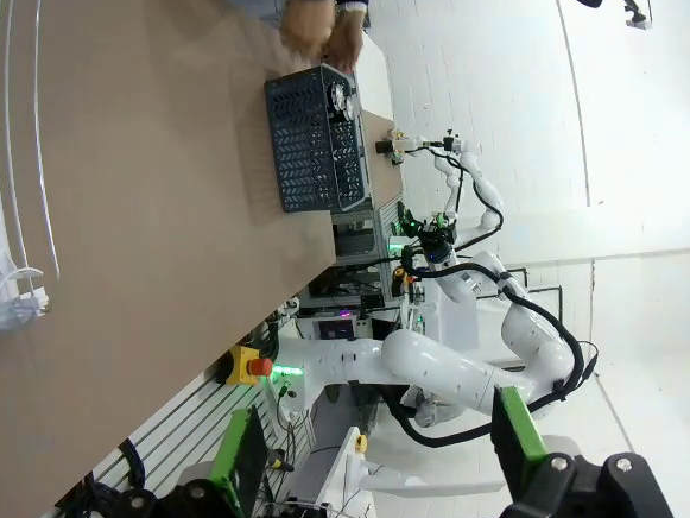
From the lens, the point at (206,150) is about 62.1 cm away.
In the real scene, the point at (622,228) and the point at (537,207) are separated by 94.5 cm, point to point.
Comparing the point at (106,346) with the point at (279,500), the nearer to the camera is the point at (106,346).
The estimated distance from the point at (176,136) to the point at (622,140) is 434.7 cm.
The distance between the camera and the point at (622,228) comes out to 371.3 cm.
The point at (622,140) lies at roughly 354.9 cm from the camera.
